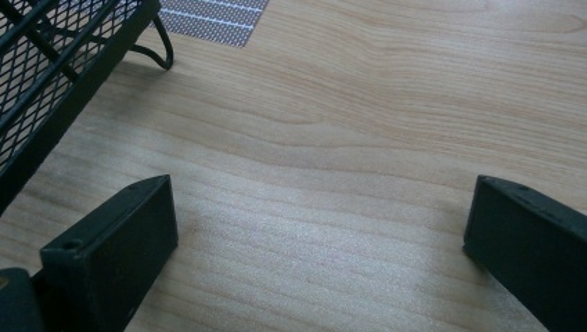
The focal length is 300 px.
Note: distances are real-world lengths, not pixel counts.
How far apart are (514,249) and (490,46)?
107 millimetres

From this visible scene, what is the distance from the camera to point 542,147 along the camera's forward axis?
112 millimetres

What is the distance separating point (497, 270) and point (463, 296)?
1.9 centimetres

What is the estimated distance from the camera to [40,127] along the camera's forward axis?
7.6cm

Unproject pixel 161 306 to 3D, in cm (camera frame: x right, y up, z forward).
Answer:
(-3.9, -4.2, 8.8)

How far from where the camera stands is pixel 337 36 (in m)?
0.139

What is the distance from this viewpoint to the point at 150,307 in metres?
0.088

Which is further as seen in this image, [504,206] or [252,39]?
[252,39]

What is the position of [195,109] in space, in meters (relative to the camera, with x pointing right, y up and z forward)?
(-0.039, 0.022, 0.120)

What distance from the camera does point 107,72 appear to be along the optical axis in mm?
90

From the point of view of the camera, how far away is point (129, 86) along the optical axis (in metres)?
0.126

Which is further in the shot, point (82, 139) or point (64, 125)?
point (82, 139)

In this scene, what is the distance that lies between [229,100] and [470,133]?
0.313 ft

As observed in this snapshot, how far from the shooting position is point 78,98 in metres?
0.083

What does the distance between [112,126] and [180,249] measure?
2.31 inches

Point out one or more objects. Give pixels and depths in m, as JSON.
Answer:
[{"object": "grey striped placemat", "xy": [213, 17], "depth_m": 0.145}, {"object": "basket", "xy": [47, 76], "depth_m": 0.075}]

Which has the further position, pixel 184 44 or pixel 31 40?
pixel 184 44

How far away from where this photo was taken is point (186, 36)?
0.139m
